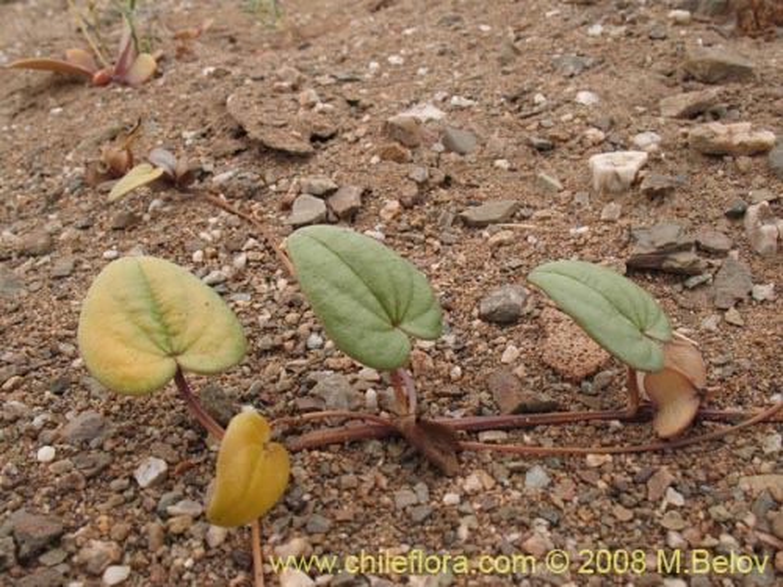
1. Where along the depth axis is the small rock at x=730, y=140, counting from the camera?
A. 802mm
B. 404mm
B
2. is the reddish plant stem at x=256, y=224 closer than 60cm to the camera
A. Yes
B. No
A
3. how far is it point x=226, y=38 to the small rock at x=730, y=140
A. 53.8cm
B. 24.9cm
B
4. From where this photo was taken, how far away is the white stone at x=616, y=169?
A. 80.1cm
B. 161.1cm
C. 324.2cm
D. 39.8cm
D
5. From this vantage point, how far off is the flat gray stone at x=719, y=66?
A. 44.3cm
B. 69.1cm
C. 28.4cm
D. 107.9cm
A
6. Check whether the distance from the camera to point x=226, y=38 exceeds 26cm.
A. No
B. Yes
B
